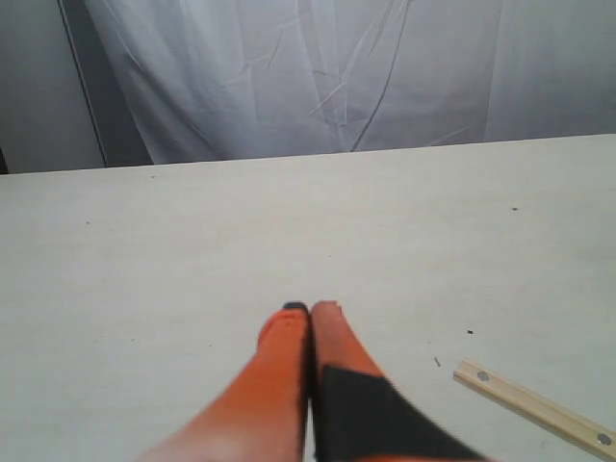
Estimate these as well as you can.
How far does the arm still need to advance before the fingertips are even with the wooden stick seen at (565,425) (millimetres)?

around 135 mm

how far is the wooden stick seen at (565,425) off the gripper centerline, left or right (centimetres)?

16 cm to the right

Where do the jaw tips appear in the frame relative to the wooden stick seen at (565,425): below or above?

above

